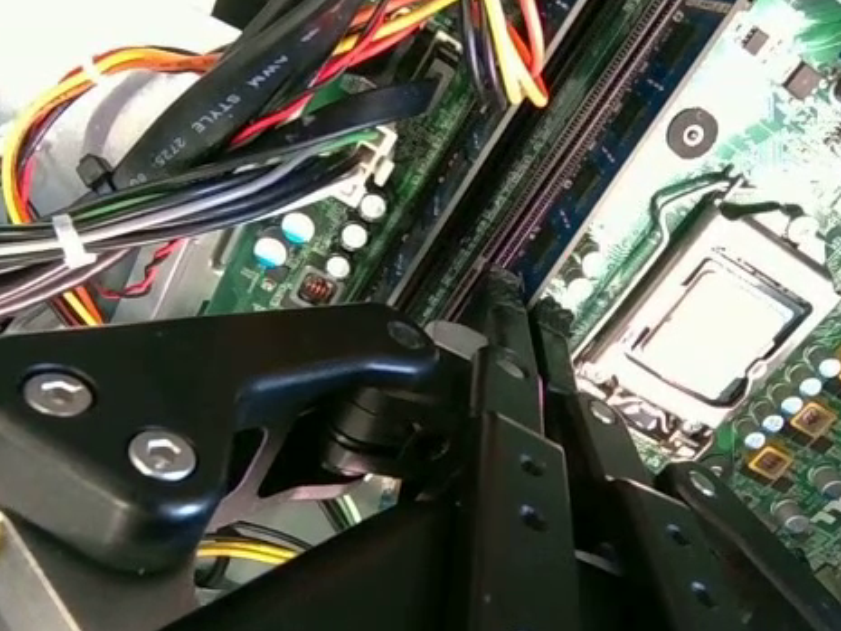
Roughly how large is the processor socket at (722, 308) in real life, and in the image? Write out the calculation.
Physical span ≈ 5.5 cm
Edge pixels: (645, 402), (780, 239)
Apparent span = √((780 - 645)² + (402 - 239)²) = 212 px
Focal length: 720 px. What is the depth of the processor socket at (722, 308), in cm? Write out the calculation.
Depth = focal length × physical span / apparent span = 720 × 5.5 / 212 = 18.7 cm
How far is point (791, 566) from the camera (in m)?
0.11
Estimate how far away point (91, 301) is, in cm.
17.3
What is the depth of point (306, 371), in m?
0.10
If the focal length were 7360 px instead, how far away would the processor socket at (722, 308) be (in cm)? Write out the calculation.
Depth = focal length × physical span / apparent span = 7360 × 5.5 / 212 = 190.9 cm
